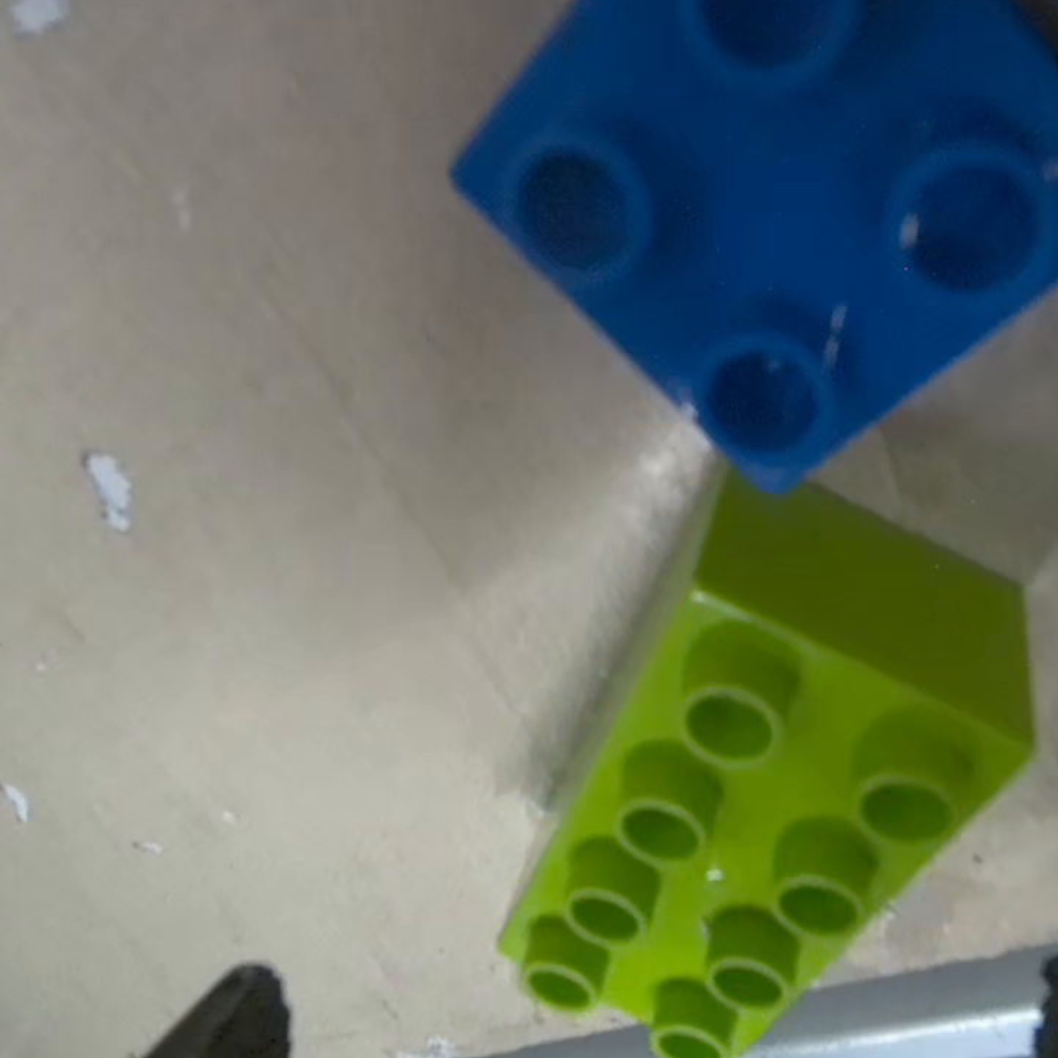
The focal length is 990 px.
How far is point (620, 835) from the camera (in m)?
0.093
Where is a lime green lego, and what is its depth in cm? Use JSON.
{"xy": [812, 729], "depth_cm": 8.5}
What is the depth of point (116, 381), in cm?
10.9
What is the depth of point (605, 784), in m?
0.096
